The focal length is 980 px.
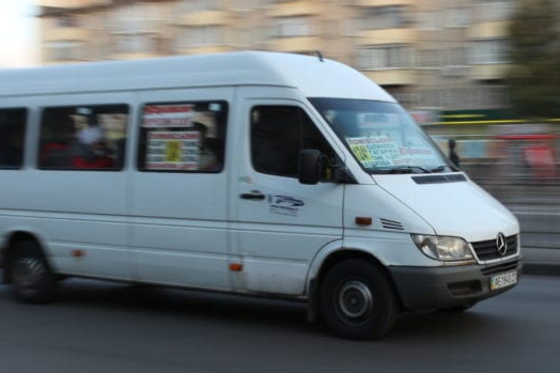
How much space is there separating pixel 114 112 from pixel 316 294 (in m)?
2.89

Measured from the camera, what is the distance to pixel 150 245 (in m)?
9.29

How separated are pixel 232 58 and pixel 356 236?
212 centimetres

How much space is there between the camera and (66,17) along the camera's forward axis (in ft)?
261

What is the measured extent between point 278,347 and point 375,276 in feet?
3.19

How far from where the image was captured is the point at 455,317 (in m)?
8.97

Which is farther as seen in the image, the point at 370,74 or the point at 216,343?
the point at 370,74

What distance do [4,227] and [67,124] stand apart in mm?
1373

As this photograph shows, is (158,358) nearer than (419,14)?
Yes

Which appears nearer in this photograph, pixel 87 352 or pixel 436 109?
pixel 87 352

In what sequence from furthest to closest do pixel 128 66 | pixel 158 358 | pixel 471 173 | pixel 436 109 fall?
pixel 436 109 → pixel 471 173 → pixel 128 66 → pixel 158 358

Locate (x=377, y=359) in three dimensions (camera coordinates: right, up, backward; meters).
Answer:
(0.74, -1.31, -7.36)

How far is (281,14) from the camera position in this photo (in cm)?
6440

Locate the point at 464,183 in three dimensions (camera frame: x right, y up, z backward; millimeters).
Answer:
(1619, 30, -8489)

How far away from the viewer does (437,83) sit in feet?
189

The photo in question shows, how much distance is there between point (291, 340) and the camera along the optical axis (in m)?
8.17

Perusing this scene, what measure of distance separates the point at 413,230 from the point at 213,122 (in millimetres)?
2289

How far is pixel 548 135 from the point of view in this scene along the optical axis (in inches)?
1586

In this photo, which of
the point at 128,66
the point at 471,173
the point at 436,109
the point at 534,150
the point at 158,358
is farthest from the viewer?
the point at 436,109

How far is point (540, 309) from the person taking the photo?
9582 millimetres

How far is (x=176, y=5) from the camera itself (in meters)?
68.9

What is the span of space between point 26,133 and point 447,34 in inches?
1938

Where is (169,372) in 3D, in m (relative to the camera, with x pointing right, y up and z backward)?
(-0.80, -1.36, -7.22)
